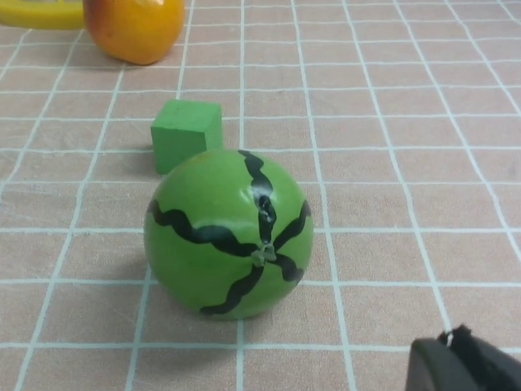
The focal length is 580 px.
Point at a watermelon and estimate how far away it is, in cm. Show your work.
Pixel: (227, 216)
Endpoints: (149, 202), (307, 265)
Apparent size = sqrt((307 - 149)^2 + (265 - 202)^2) = 170 px
True size ≈ 7.3 cm
Distance = focal length * true size / apparent size = 580 * 7.3 / 170 = 24.9 cm
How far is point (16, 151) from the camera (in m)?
0.389
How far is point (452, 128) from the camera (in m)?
0.388
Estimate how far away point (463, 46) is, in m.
0.473
